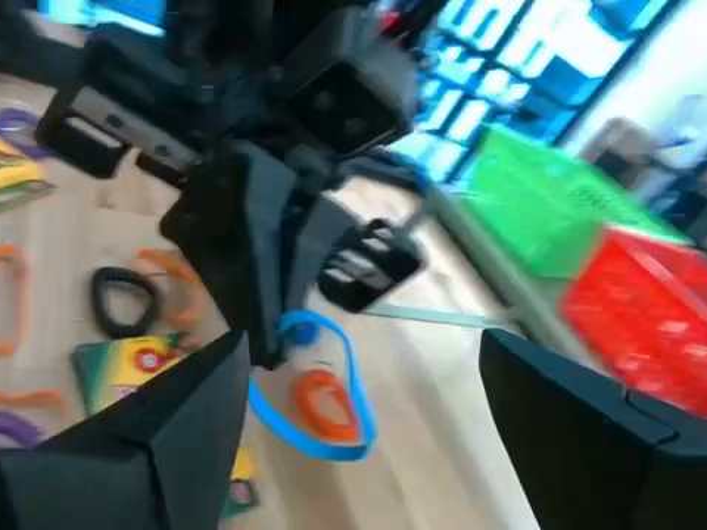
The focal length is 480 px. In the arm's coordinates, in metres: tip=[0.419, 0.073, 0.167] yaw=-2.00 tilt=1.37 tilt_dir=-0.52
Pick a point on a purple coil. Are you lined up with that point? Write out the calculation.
Purple coil: at (0, 421)
Where the gripper would land if lowered straight down: below the image
Offset right in the image ~ -0.102 m
Offset up in the image ~ 0.055 m
Image right, in the arm's axes = (cos(yaw), sin(yaw)) = (cos(-2.00), sin(-2.00)) = (-0.416, -0.909)
Image up, in the arm's axes = (-sin(yaw), cos(yaw)) = (0.909, -0.416)
Move = offset right * image right + offset up * image up = -0.102 * (-0.416, -0.909) + 0.055 * (0.909, -0.416) = (0.092, 0.070) m
Goal = tip + move = (0.419, 0.073) + (0.092, 0.070) = (0.511, 0.143) m
Length of the move = sqrt(0.092**2 + 0.070**2) = 0.116 m
Lined up (within 0.02 m)? 0.116 >= 0.02, so no
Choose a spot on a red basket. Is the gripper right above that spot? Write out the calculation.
Red basket: at (691, 340)
Where the gripper would land if lowered straight down: below the image
Offset right in the image ~ 0.187 m
Offset up in the image ~ 0.090 m
Image right, in the arm's axes = (cos(yaw), sin(yaw)) = (cos(-2.00), sin(-2.00)) = (-0.416, -0.909)
Image up, in the arm's axes = (-sin(yaw), cos(yaw)) = (0.909, -0.416)
Move = offset right * image right + offset up * image up = 0.187 * (-0.416, -0.909) + 0.090 * (0.909, -0.416) = (0.004, -0.207) m
Goal = tip + move = (0.419, 0.073) + (0.004, -0.207) = (0.423, -0.134) m
Length of the move = sqrt(0.004**2 + (-0.207)**2) = 0.207 m
Lined up (within 0.02 m)? 0.207 >= 0.02, so no
